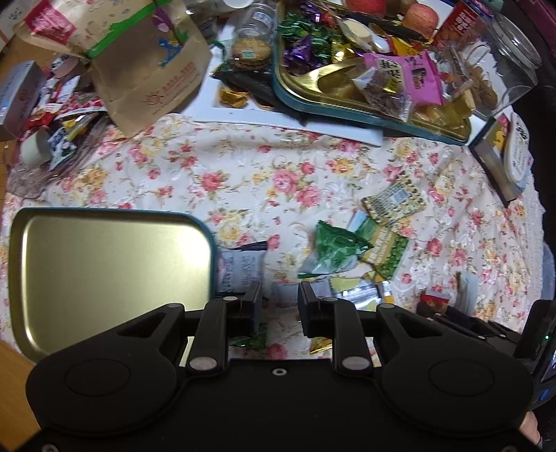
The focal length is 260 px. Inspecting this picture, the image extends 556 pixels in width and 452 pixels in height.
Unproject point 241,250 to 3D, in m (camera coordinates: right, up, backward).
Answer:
(-0.039, -0.023, -0.254)

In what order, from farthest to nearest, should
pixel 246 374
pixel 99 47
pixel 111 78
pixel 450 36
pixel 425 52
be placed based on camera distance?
pixel 450 36, pixel 425 52, pixel 111 78, pixel 99 47, pixel 246 374

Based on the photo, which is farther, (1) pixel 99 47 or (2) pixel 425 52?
(2) pixel 425 52

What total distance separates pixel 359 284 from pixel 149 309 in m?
0.221

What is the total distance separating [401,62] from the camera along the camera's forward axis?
0.236 meters

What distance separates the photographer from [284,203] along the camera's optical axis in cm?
27.5

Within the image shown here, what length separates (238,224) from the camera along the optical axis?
0.266 metres

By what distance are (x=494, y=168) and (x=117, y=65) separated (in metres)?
0.527

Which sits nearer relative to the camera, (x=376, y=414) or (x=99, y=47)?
(x=376, y=414)

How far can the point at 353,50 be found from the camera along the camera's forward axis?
0.818 ft

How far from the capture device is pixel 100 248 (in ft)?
0.794

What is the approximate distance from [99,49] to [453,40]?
1.773 ft

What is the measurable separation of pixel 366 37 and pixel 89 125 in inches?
13.90

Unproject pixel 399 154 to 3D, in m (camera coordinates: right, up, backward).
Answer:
(0.146, 0.088, -0.285)

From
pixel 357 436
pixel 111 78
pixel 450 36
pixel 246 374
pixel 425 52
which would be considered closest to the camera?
pixel 357 436

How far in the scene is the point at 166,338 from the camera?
7.0 cm

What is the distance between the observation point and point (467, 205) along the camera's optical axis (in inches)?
11.39

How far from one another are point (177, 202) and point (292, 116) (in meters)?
0.158

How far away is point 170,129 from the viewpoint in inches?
10.20

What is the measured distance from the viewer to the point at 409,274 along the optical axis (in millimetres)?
273

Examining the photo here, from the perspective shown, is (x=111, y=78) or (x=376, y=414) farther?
(x=111, y=78)

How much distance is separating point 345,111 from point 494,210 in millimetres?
281

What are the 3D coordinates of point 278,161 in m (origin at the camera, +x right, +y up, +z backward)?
(-0.002, 0.072, -0.282)
